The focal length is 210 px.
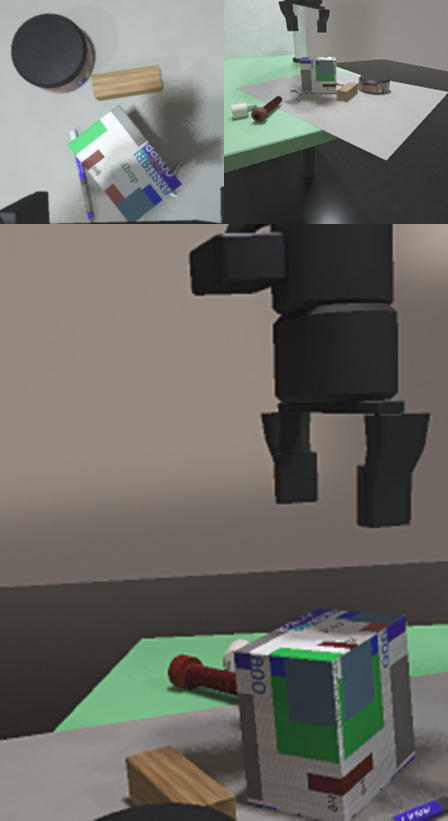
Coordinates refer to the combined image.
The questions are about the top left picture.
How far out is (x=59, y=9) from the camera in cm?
29.5

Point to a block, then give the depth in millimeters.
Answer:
(127, 83), 246 millimeters

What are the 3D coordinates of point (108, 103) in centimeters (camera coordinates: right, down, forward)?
(-0.3, -1.0, 27.2)

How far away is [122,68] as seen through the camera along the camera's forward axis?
274 millimetres

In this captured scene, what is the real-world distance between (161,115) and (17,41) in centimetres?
18.2

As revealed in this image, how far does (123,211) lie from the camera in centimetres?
17.2

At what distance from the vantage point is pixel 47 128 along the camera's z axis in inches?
11.02

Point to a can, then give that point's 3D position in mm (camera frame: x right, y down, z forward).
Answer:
[52, 53], at (-63, -64, 252)

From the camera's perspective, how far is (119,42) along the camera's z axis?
0.914 feet

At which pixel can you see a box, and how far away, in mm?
(124, 164), 177 mm

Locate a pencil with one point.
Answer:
(83, 182)

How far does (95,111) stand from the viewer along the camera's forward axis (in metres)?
0.273

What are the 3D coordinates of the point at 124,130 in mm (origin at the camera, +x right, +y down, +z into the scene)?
(11, 16, 180)

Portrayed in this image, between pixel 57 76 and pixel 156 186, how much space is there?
6.31 inches

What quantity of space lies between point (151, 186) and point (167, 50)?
0.177 meters

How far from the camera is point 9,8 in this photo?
0.305 m

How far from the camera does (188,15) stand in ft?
0.882
